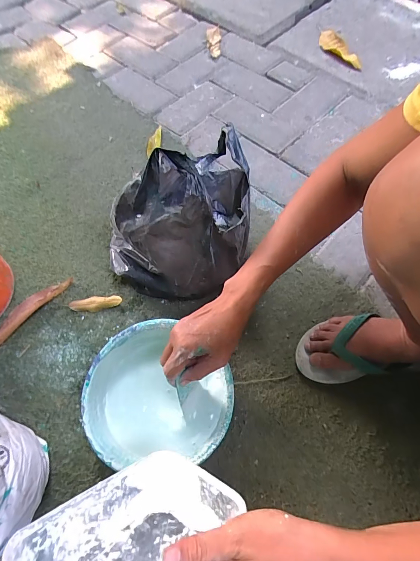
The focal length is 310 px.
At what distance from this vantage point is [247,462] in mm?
434

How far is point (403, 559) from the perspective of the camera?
0.21 m

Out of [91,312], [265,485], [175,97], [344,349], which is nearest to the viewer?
[265,485]

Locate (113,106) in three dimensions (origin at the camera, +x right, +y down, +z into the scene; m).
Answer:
(-0.242, -0.433, 0.782)

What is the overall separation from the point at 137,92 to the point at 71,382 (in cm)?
72.1

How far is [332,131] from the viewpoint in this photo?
0.75 metres

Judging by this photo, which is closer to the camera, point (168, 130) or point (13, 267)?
point (13, 267)

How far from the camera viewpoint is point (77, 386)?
0.47 m

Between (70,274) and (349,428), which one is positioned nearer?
(349,428)

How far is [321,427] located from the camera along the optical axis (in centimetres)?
45.6

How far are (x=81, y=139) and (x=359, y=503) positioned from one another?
86.3 centimetres

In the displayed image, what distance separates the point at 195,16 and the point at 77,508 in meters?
1.23

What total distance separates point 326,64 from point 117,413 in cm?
99.2

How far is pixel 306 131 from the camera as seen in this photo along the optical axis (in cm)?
74.4

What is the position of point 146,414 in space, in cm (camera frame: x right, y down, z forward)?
(-9.1, 19.1, 43.2)

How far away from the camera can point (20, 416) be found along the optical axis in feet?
1.49

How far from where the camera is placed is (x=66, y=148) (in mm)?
713

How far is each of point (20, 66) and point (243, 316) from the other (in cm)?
99.3

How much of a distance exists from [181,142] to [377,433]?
0.68 metres

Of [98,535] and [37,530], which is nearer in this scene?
[37,530]

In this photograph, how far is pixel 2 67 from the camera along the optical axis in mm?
863

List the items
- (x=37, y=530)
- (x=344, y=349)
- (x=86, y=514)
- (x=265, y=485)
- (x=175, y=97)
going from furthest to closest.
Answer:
(x=175, y=97) > (x=344, y=349) > (x=265, y=485) > (x=86, y=514) > (x=37, y=530)

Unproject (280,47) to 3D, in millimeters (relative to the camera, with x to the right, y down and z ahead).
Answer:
(202, -662, 895)
